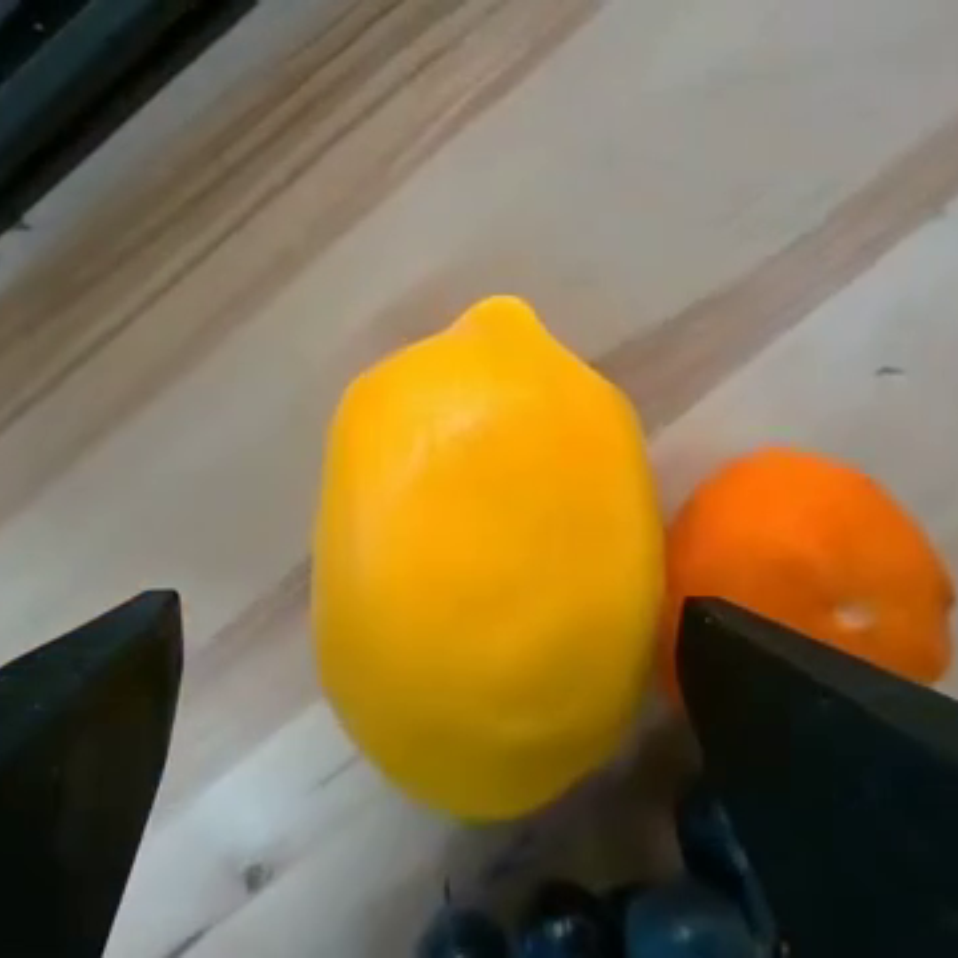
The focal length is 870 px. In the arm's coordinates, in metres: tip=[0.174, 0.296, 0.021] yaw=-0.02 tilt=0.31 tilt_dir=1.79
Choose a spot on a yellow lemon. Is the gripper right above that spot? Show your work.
Yellow lemon: pixel (490, 554)
Where the gripper would land: (450, 637)
Error right in the image ~ 0.005 m
Error up in the image ~ 0.011 m
Image right, in the arm's axes = (cos(yaw), sin(yaw)) = (cos(-0.02), sin(-0.02)) = (1.000, -0.020)
Image up, in the arm's axes = (-sin(yaw), cos(yaw)) = (0.020, 1.000)
Move = error right * image right + error up * image up = 0.005 * (1.000, -0.020) + 0.011 * (0.020, 1.000) = (0.005, 0.011) m
New position = tip + move = (0.174, 0.296) + (0.005, 0.011) = (0.179, 0.307) m
Distance to move = sqrt(0.005**2 + 0.011**2) = 0.012 m
Lined up (within 0.02 m)? 0.012 < 0.02, so yes
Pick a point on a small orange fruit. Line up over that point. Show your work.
Small orange fruit: pixel (810, 560)
Where the gripper would land: (450, 637)
Error right in the image ~ 0.049 m
Error up in the image ~ 0.009 m
Image right, in the arm's axes = (cos(yaw), sin(yaw)) = (cos(-0.02), sin(-0.02)) = (1.000, -0.020)
Image up, in the arm's axes = (-sin(yaw), cos(yaw)) = (0.020, 1.000)
Move = error right * image right + error up * image up = 0.049 * (1.000, -0.020) + 0.009 * (0.020, 1.000) = (0.049, 0.008) m
New position = tip + move = (0.174, 0.296) + (0.049, 0.008) = (0.223, 0.304) m
Distance to move = sqrt(0.049**2 + 0.008**2) = 0.050 m
Lined up already (within 0.02 m)? 0.050 >= 0.02, so no
